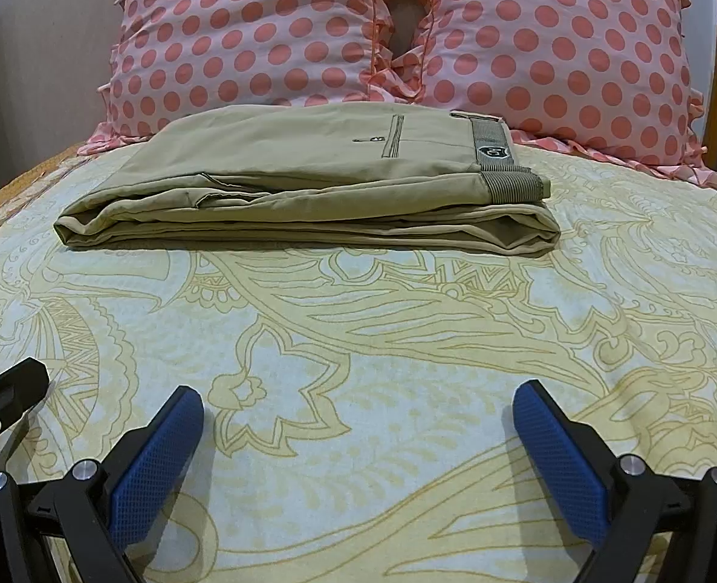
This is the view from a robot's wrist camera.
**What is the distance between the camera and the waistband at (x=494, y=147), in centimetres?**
27.6 cm

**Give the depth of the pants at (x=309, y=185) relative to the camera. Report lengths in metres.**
0.198 m

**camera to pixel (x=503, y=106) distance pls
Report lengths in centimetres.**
36.7 cm

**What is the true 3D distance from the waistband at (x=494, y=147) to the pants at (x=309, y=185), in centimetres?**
16.9 cm

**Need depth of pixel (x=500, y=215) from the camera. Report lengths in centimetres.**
18.8 cm

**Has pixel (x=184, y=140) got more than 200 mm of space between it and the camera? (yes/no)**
yes

